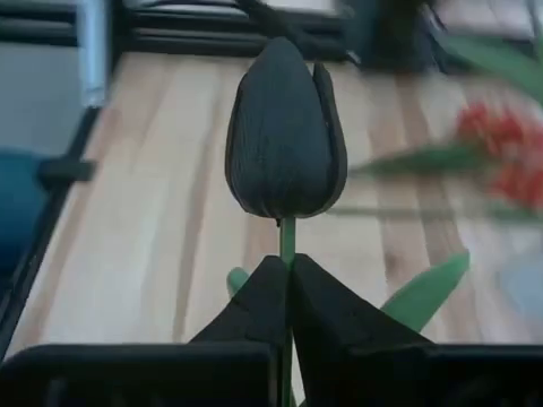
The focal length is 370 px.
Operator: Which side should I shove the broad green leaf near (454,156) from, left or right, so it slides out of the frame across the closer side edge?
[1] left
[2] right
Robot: 1
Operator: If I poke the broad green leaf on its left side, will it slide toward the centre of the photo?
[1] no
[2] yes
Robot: 1
